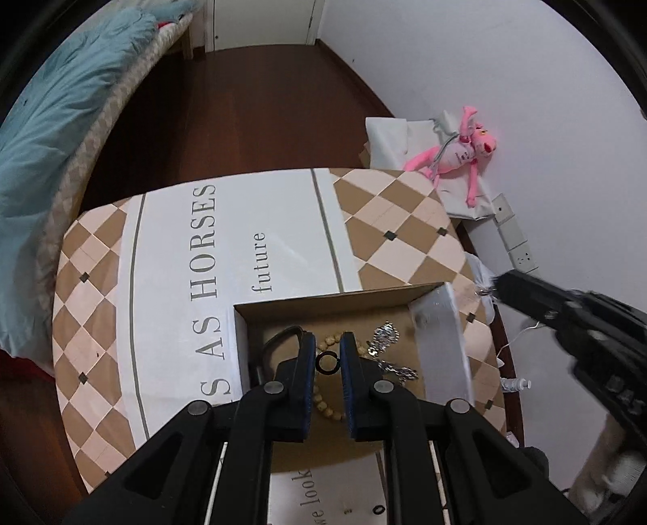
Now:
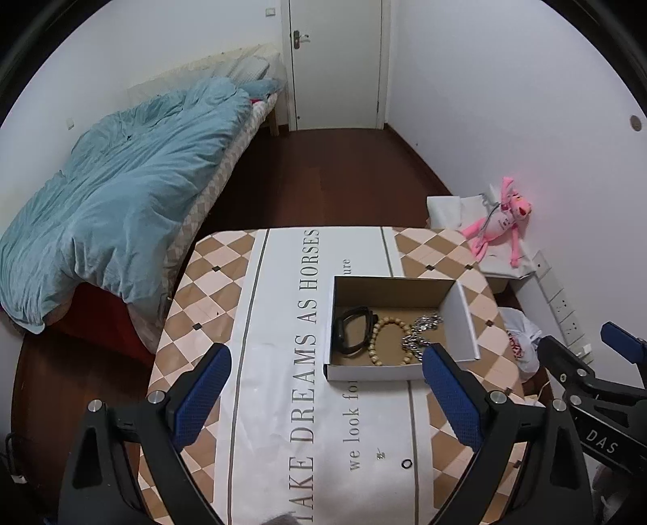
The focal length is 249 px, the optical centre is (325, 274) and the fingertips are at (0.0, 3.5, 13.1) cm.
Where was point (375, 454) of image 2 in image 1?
[341, 511]
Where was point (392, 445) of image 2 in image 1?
[360, 497]
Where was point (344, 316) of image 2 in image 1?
[265, 348]
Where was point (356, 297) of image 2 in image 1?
[280, 314]
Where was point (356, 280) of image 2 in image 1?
[273, 303]
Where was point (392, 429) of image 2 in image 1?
[356, 482]
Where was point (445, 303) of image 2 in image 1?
[420, 306]
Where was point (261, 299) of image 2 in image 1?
[142, 325]
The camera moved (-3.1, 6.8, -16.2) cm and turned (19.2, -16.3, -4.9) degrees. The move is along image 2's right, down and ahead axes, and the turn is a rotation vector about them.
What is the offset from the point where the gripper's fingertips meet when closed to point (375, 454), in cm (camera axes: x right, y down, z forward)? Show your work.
In image 1: (341, 511)
Lens distortion: too large to triangulate
Depth ≈ 23.3 cm
Right of the camera ≈ 5.9 cm
Down from the camera ≈ 21.3 cm
Offset = (right, down, depth) − fingertips = (5.9, 21.3, 23.3) − (0.0, 3.5, 13.1) = (5.9, 17.8, 10.2) cm
Would closing now pinch that exact spot? no
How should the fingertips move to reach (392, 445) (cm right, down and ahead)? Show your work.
In image 1: (360, 497)
Lens distortion: too large to triangulate
Depth ≈ 23.9 cm
Right of the camera ≈ 8.1 cm
Down from the camera ≈ 20.5 cm
Offset = (right, down, depth) − fingertips = (8.1, 20.5, 23.9) − (0.0, 3.5, 13.1) = (8.1, 17.0, 10.8) cm
Would closing now pinch that exact spot? no
